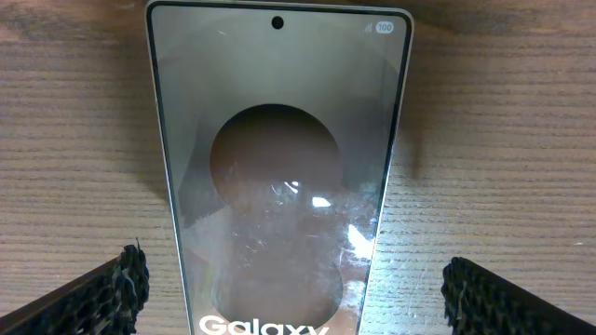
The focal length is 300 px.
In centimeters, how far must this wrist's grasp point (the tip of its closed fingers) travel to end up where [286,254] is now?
2.4

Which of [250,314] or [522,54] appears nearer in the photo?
[522,54]

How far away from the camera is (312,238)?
0.12 meters

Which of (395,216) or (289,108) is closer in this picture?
(289,108)

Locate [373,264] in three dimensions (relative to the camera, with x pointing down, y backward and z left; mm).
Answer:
(42, -132, -32)

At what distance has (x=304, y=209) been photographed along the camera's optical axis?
0.362 ft

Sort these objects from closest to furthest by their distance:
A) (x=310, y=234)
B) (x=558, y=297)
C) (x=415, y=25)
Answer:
(x=415, y=25) → (x=310, y=234) → (x=558, y=297)

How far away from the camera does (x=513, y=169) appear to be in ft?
0.37

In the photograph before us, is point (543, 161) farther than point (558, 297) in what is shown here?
No

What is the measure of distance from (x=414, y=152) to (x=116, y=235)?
0.12m

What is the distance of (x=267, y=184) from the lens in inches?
4.18

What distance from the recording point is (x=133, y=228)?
0.12m

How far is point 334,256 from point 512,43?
95 millimetres

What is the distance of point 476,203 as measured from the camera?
0.12m

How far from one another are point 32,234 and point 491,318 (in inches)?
6.65

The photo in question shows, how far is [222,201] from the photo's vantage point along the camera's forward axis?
109 mm

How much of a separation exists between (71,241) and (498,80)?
17.7 centimetres

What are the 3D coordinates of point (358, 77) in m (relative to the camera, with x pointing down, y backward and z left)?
(-0.027, -0.091, -0.017)

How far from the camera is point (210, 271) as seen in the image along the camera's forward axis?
12.2 cm

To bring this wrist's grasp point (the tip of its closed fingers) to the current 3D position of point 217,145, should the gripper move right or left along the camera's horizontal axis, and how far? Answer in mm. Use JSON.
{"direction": "left", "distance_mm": 27}

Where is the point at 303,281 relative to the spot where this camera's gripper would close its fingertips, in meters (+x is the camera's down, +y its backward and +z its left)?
(0.013, -0.029, -0.002)

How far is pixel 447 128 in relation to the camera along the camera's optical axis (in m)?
0.11

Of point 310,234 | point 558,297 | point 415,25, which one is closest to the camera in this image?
point 415,25

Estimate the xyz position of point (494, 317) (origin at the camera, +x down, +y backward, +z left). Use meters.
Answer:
(0.036, -0.071, -0.046)

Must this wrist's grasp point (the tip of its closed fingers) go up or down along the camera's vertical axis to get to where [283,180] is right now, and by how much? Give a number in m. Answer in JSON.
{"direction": "up", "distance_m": 0.029}

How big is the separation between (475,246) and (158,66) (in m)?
0.14

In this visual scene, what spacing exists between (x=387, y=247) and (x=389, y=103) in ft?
0.21
